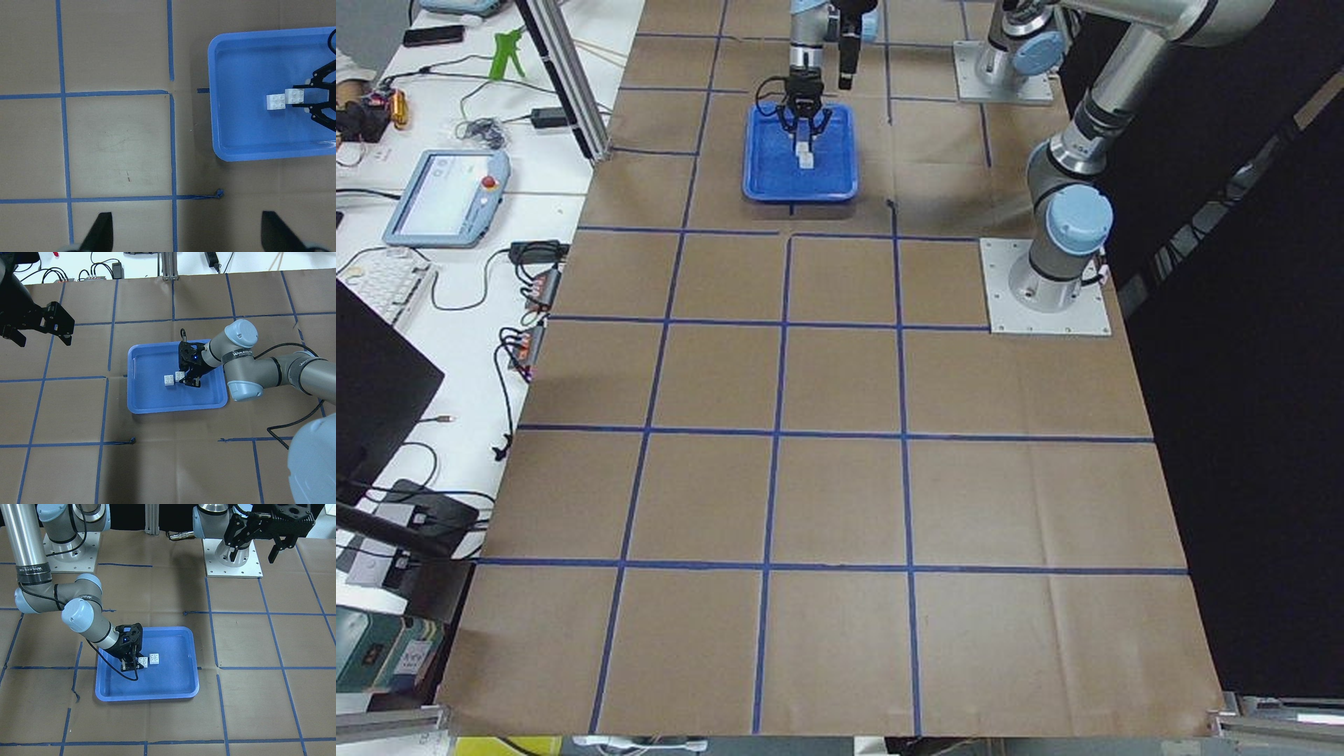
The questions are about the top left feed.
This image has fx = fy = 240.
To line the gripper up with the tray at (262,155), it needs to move 0.184 metres to the right.
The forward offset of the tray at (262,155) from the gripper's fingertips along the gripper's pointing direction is 0.358 metres.
